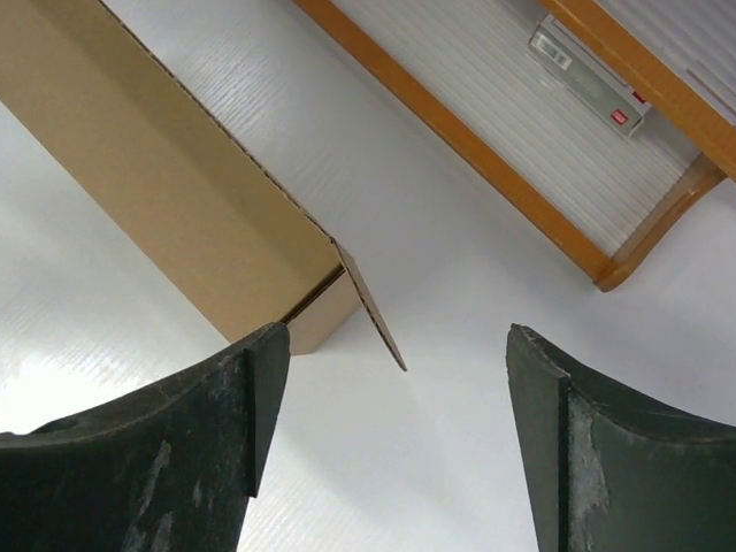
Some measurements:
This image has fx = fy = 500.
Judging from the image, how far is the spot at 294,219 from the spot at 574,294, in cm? They're about 27.1 cm apart.
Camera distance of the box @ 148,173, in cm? Around 22.0 cm.
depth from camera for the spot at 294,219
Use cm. Roughly 21.4 cm from the viewpoint.
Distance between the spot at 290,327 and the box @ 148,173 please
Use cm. About 8.8 cm.
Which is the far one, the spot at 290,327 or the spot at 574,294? The more distant is the spot at 574,294.
